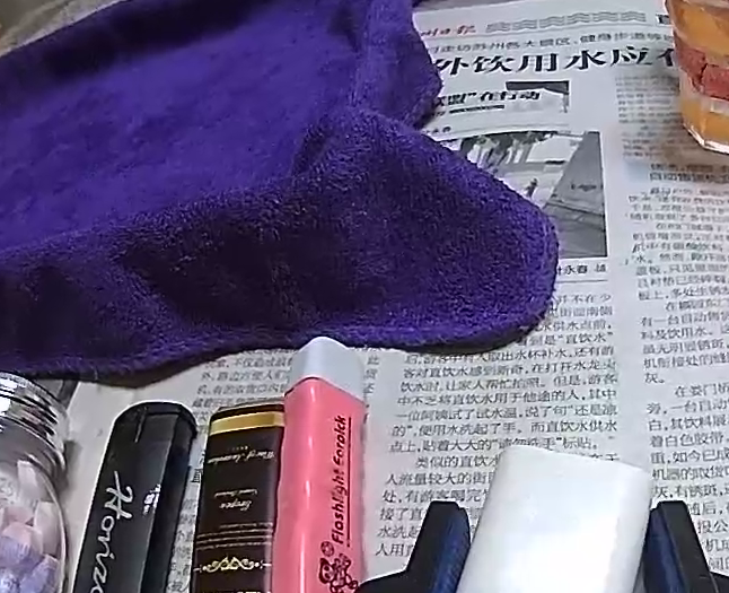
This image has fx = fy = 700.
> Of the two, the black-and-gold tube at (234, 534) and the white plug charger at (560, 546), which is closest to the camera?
the white plug charger
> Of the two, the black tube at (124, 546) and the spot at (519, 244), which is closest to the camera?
the black tube at (124, 546)
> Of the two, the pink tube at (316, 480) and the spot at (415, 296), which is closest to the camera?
the pink tube at (316, 480)
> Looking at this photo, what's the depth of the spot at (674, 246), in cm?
16.4 centimetres
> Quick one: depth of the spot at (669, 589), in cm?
8.3 centimetres
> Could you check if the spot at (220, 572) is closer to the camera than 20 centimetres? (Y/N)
Y
